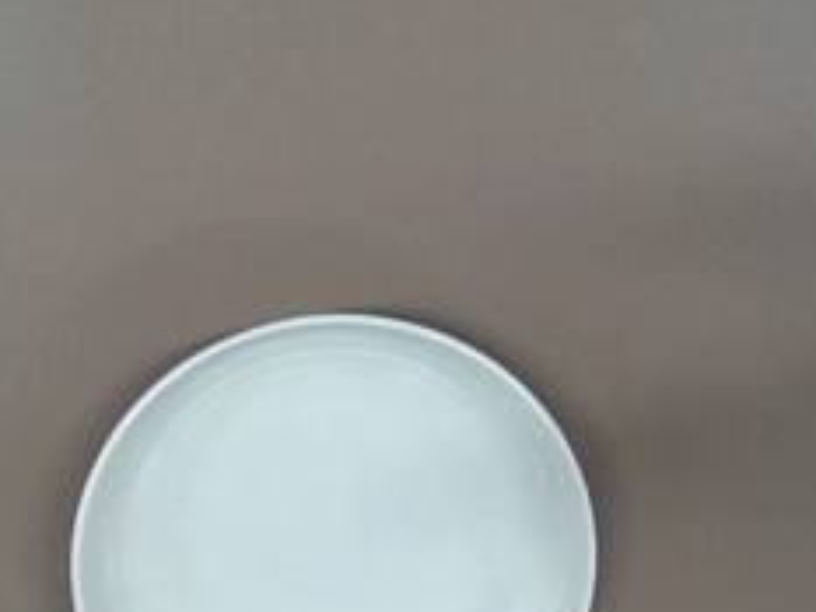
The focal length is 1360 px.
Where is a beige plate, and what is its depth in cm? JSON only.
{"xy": [334, 561], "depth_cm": 53.5}
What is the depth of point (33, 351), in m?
0.511
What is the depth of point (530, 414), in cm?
51.0
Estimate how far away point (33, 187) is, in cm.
49.7
